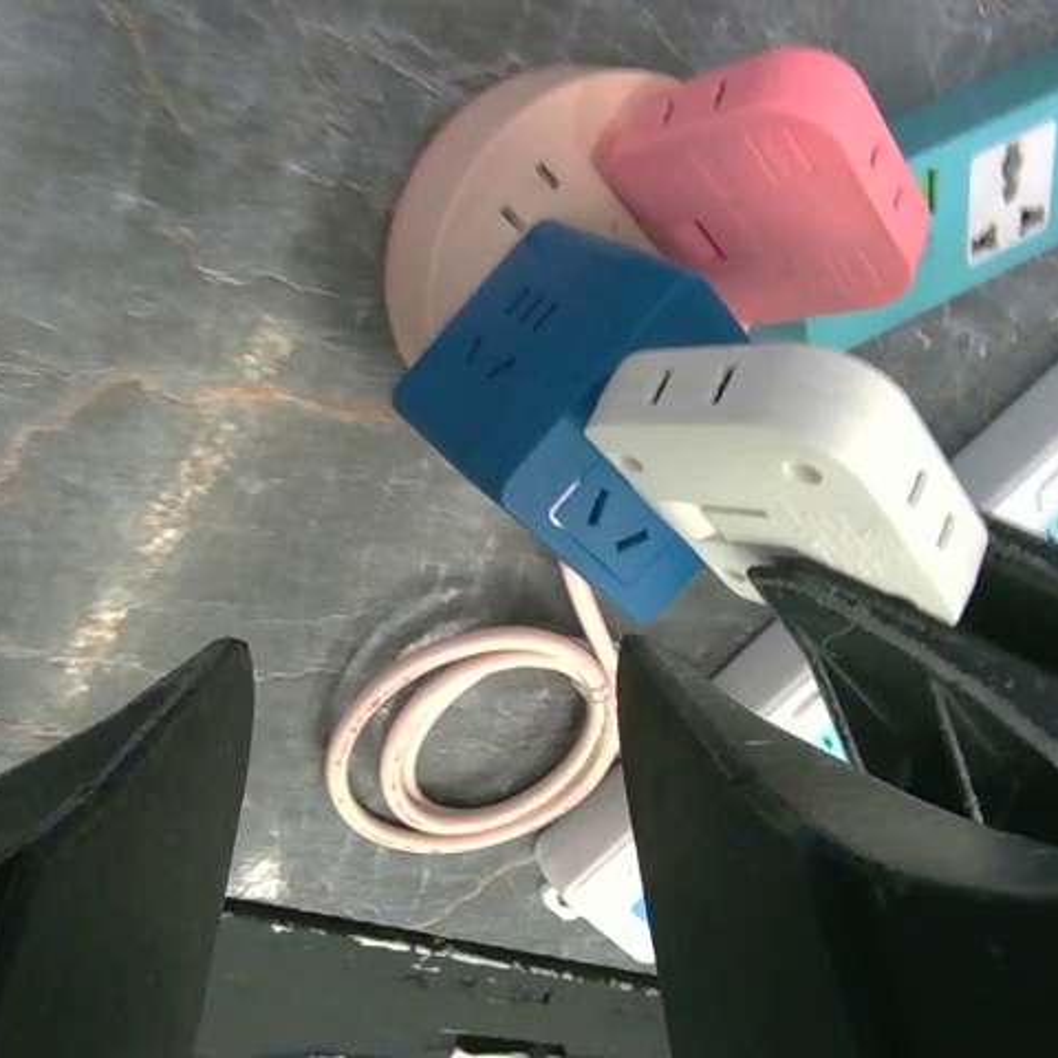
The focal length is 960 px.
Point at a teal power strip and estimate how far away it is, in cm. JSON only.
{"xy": [1054, 144], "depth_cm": 28.2}
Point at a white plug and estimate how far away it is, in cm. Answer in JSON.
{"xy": [827, 486], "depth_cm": 14.8}
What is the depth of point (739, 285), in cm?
23.3
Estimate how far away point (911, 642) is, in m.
0.17
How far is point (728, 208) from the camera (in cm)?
21.1
